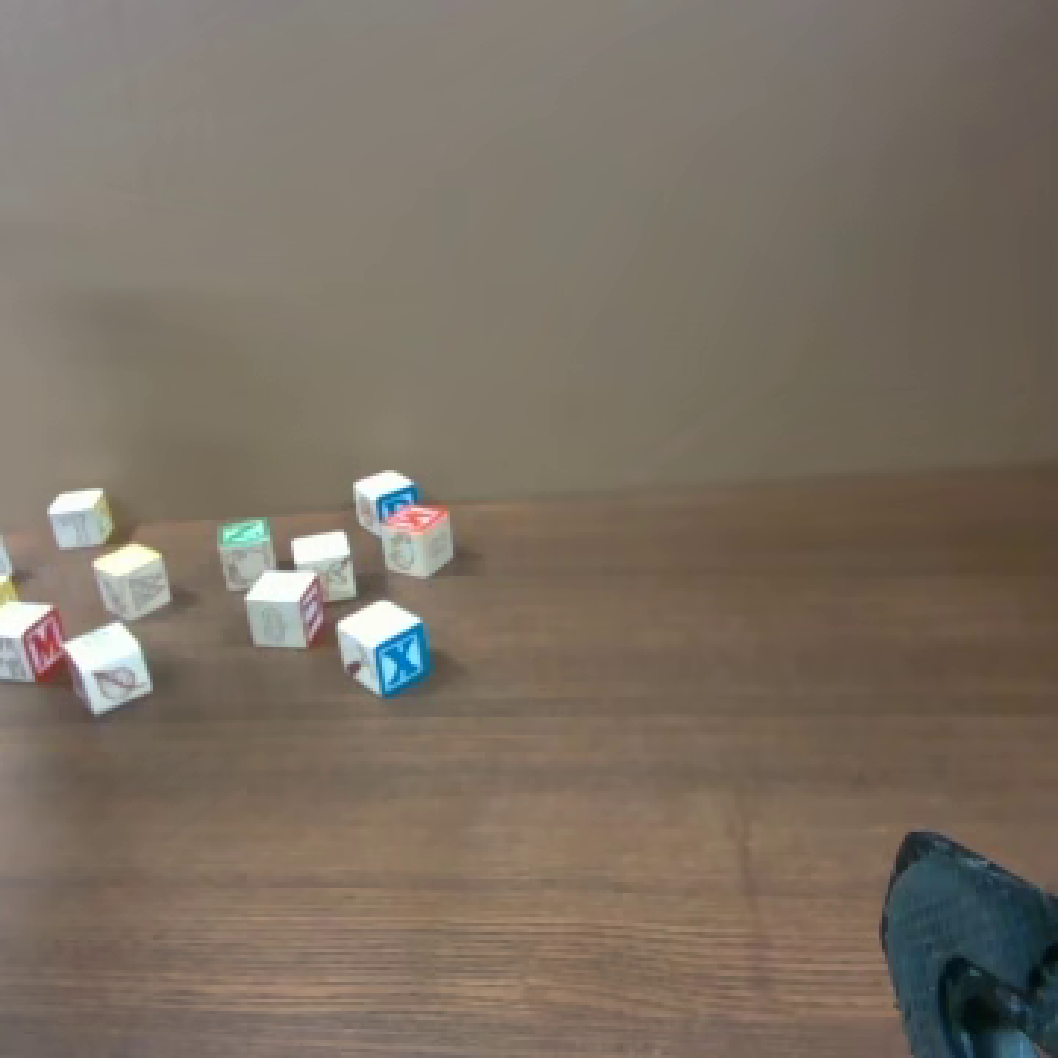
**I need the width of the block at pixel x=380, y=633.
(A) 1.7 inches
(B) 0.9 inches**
A

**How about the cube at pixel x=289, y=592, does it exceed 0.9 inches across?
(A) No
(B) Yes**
B

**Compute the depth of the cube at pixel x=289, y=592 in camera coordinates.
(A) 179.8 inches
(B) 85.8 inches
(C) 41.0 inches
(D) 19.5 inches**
D

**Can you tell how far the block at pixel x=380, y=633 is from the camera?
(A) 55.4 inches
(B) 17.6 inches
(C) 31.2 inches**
B

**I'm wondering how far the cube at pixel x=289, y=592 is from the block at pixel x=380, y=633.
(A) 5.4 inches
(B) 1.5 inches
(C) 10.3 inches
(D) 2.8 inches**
D

